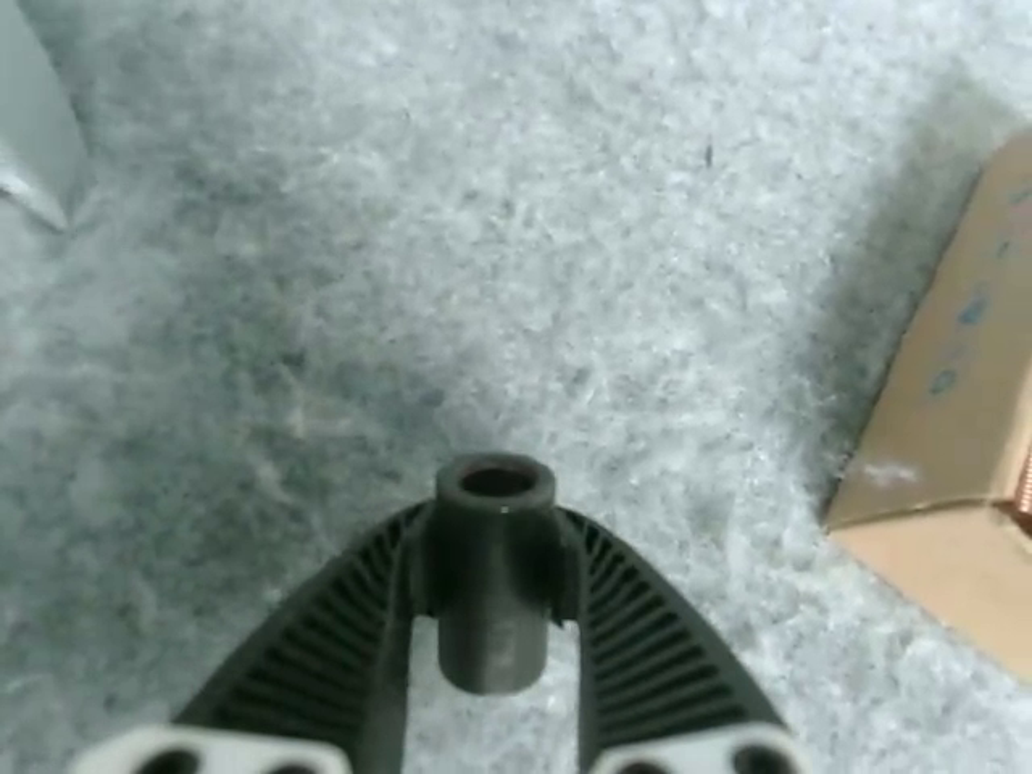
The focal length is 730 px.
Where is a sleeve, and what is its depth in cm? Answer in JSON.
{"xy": [492, 599], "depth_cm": 11.3}
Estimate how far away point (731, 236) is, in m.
0.195
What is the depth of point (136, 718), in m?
0.126
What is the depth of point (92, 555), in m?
0.131
